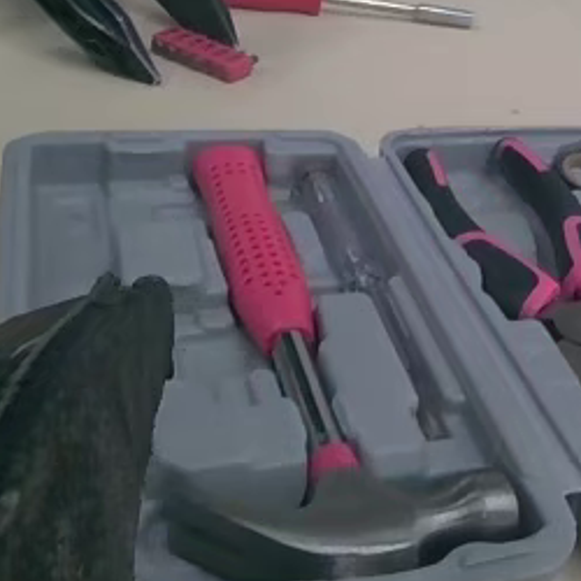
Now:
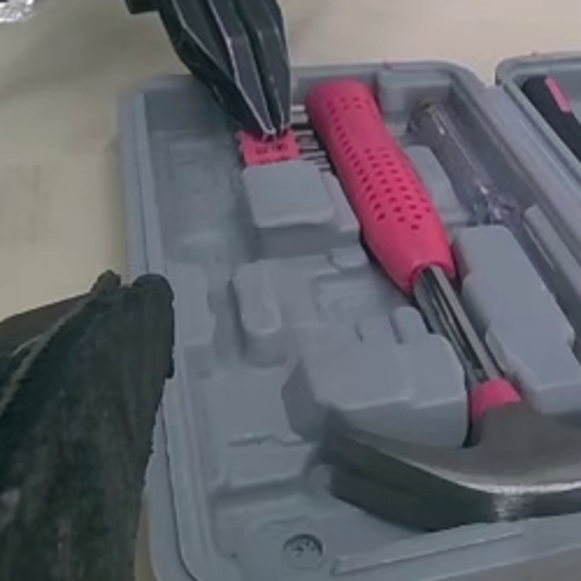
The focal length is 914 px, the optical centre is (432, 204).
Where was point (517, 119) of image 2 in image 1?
[393, 190]
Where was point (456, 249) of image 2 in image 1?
[318, 315]
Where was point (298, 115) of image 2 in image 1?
[182, 177]
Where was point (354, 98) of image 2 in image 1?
[239, 163]
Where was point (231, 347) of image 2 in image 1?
hidden
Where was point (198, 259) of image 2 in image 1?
hidden
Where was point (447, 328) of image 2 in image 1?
[298, 392]
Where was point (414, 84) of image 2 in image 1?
[300, 152]
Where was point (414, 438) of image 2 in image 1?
[254, 497]
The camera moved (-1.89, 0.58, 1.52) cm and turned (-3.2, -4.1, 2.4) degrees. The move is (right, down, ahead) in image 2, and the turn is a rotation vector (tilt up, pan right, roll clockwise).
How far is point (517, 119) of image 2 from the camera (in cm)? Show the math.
In image 1: (393, 190)
Lens distortion: small
Corrected for the turn = (393, 190) rotated by (3.2, 4.1, -2.4) degrees = (457, 139)
Disparity in x = 457 - 517 = -60 px
Pixels from centre = 457 - 432 = 25 px
Depth = (focal length * move right - pixels from centre * move ahead) / disparity = (914 * (-1.89) - 25 * 1.52) / (-60) = (-1727.46 - 38) / (-60) = -1765.46 / (-60) = 29.4 cm
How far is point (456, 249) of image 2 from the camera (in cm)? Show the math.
In image 1: (318, 315)
Lens distortion: small
Corrected for the turn = (318, 315) rotated by (3.2, 4.1, -2.4) degrees = (388, 266)
Disparity in x = 388 - 456 = -68 px
Pixels from centre = 388 - 432 = -44 px
Depth = (focal length * move right - pixels from centre * move ahead) / disparity = (914 * (-1.89) - (-44) * 1.52) / (-68) = (-1727.46 - (-66.88)) / (-68) = -1660.58 / (-68) = 24.4 cm
